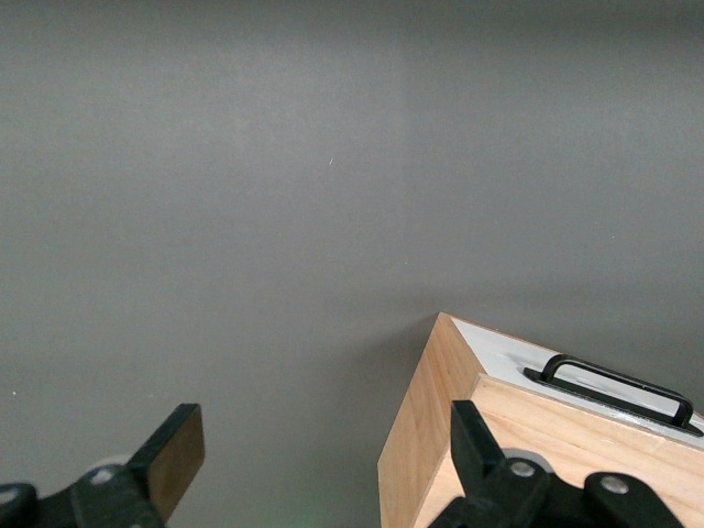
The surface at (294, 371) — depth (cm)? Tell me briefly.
Estimated at 62.3 cm.
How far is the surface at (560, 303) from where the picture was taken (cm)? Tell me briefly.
59.6 cm from the camera.
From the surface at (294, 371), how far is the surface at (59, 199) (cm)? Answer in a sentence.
It's about 40.2 cm.
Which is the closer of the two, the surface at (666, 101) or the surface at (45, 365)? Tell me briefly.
Looks like the surface at (666, 101).
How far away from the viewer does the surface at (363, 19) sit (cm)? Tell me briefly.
Close to 53.0 cm.
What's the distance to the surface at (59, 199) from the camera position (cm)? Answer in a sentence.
It's roughly 58.0 cm from the lens.
